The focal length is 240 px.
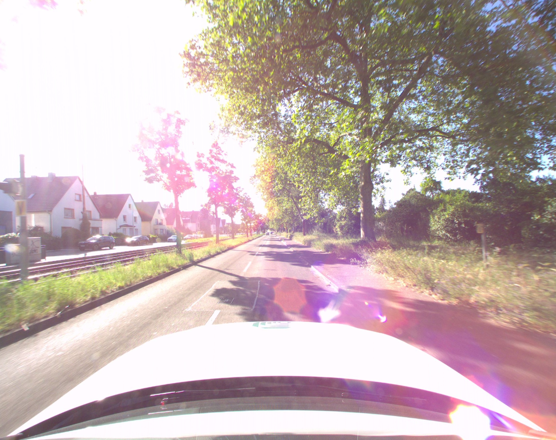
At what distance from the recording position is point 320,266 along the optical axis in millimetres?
9583

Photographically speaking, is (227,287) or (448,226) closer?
(227,287)

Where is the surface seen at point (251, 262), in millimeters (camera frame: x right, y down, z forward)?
(-1319, 2088, 11721)

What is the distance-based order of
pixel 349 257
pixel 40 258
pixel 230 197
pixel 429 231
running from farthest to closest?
pixel 230 197 > pixel 429 231 > pixel 40 258 > pixel 349 257

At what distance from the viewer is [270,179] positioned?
15.2m

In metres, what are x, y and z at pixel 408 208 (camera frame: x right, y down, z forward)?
(10.23, -0.88, 19.29)

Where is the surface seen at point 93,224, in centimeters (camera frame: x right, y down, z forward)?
(-3041, 81, 3786)

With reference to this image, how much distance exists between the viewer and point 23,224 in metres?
31.7

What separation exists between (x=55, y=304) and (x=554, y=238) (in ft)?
49.8

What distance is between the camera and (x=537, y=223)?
9.83 metres

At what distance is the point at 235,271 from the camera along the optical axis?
363 inches

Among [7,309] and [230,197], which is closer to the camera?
[7,309]

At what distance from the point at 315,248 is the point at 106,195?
5146 cm

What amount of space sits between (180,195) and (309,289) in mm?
9942

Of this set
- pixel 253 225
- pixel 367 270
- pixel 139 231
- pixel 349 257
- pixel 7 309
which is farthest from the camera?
pixel 253 225

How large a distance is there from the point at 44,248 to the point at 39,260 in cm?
104

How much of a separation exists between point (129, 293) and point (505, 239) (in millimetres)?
15155

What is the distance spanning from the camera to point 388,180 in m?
17.2

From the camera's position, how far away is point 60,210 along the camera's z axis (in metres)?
33.4

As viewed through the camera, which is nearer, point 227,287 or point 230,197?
point 227,287

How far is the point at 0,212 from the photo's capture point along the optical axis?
2444cm

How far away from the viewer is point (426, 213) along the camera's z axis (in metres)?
18.0

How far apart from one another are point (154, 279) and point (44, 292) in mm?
2960
